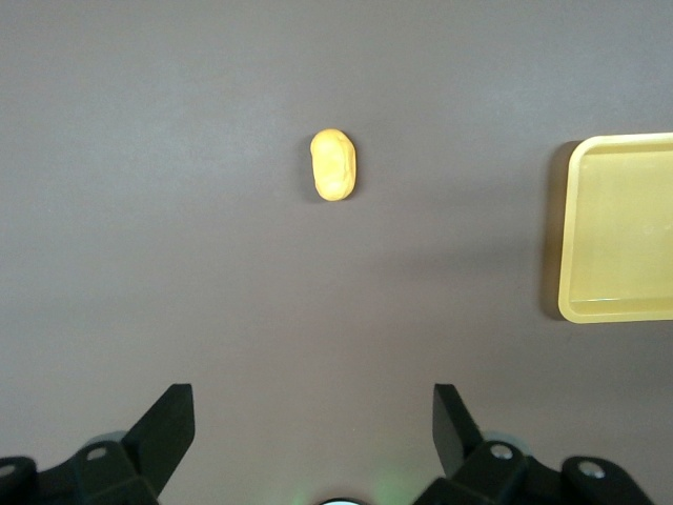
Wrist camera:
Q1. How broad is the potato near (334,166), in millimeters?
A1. 55 millimeters

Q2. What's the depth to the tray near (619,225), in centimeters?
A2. 57.5 centimeters

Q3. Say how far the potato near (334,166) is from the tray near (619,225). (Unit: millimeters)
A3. 415 millimeters

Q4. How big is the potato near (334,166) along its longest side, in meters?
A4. 0.091 meters

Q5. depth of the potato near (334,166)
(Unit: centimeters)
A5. 51.5 centimeters

